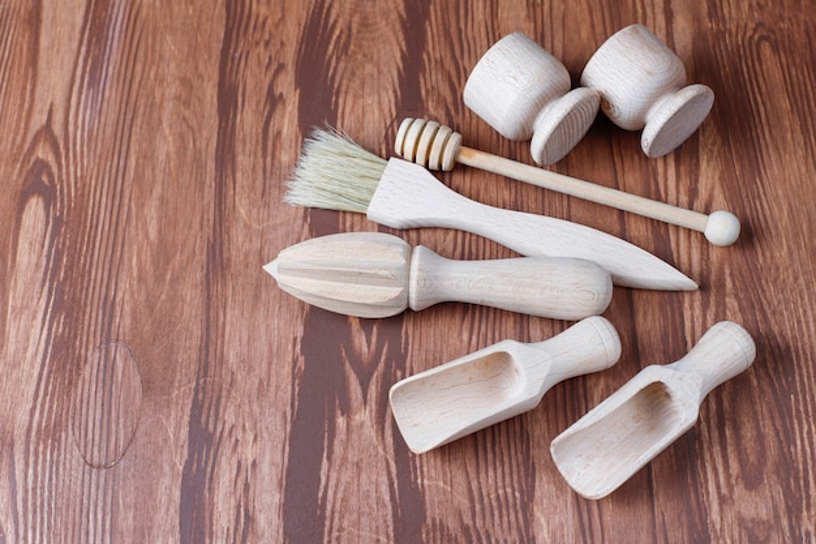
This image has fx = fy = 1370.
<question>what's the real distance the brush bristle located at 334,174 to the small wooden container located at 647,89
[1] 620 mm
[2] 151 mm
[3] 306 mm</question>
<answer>2</answer>
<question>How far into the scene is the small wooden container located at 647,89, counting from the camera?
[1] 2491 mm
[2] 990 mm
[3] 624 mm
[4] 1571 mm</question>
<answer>3</answer>
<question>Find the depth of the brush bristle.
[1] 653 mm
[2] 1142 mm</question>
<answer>1</answer>
